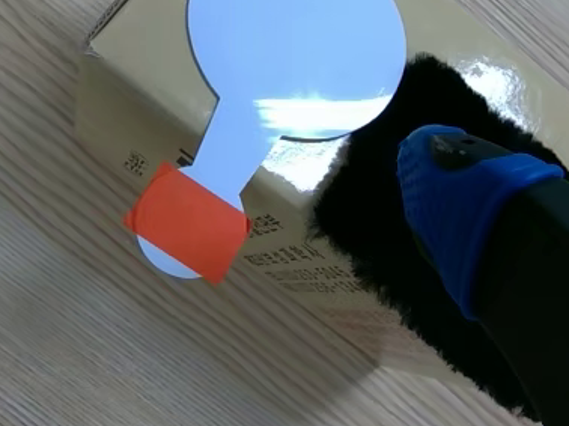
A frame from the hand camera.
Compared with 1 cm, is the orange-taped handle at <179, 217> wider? yes
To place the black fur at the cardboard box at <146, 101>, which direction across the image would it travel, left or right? left
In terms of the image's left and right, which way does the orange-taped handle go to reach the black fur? right
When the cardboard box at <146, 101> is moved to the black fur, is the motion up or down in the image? down
